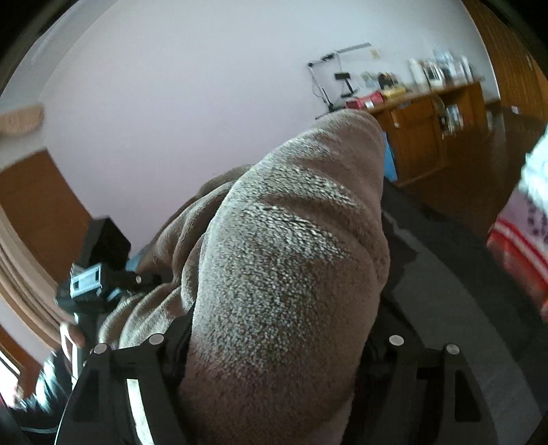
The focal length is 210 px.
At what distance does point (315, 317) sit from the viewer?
0.200 ft

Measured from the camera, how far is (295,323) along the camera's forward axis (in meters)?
0.059
